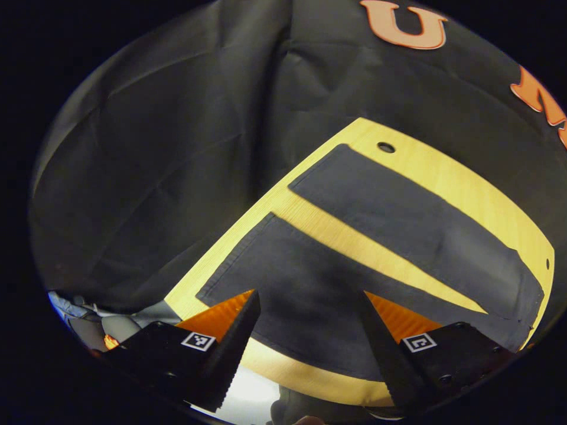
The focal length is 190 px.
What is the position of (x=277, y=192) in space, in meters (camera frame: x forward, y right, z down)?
(0.322, -0.011, -0.040)

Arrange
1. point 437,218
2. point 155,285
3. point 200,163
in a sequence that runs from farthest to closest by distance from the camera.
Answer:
point 155,285 > point 200,163 > point 437,218

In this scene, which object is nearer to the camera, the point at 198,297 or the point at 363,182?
the point at 198,297

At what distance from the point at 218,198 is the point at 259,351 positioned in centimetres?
65.1

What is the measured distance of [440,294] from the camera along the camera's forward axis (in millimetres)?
195

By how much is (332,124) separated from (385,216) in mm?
555

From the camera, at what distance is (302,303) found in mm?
217

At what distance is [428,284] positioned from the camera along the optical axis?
208 millimetres

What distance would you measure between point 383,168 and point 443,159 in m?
0.28

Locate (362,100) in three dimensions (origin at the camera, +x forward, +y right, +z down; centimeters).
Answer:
(52.0, 26.5, -46.4)

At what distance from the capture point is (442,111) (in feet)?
1.12

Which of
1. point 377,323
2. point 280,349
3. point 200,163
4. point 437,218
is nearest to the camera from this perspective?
point 377,323

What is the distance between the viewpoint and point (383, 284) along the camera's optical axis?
0.22 metres

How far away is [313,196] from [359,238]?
0.361ft

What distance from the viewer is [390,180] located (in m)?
0.34

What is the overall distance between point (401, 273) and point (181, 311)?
334 millimetres

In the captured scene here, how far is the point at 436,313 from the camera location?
177 millimetres

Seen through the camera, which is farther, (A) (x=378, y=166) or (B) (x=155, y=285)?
(B) (x=155, y=285)

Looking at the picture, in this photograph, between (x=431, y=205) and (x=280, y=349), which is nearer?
(x=280, y=349)

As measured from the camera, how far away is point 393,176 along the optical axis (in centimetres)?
34.7

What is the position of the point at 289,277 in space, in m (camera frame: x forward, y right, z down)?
(0.239, 0.006, 0.099)

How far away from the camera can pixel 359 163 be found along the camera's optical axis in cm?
36.8

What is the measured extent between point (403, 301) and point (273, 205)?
264 mm
